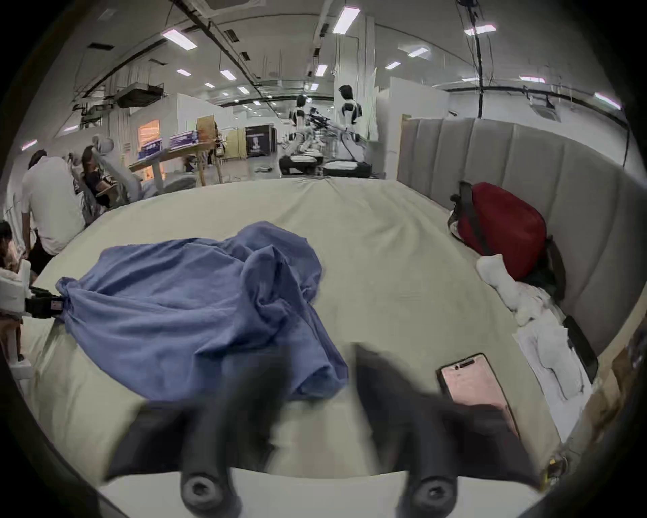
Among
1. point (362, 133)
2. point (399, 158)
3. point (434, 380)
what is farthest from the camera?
point (362, 133)

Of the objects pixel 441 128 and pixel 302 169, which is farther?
pixel 302 169

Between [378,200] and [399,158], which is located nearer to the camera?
[378,200]

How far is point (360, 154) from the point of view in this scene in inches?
100.99

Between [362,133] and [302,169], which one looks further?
[302,169]

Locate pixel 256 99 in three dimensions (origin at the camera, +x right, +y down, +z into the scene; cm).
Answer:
(-245.5, -588.0, 518.4)

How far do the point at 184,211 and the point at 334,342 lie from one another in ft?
2.13

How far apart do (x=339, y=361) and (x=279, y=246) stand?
0.22 meters

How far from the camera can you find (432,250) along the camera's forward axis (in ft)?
1.20

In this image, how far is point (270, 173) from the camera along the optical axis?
138.29 inches

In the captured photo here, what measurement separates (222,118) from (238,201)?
7830 millimetres

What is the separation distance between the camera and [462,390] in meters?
0.14

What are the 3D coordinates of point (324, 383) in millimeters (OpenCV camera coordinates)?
(1, 87, 116)

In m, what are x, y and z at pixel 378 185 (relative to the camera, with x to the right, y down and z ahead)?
(0.249, -0.335, 0.810)

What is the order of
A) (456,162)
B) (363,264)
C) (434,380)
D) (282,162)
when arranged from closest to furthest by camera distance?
(434,380), (363,264), (456,162), (282,162)

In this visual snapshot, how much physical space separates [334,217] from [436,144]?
0.54m

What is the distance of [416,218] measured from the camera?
49.8cm

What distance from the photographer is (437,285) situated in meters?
0.28

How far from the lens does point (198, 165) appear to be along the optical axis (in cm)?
144.3

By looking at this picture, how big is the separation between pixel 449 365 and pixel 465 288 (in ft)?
0.54

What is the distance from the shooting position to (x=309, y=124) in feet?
9.38

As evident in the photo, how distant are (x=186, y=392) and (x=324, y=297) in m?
0.20

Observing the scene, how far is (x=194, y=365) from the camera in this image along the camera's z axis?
0.11 metres
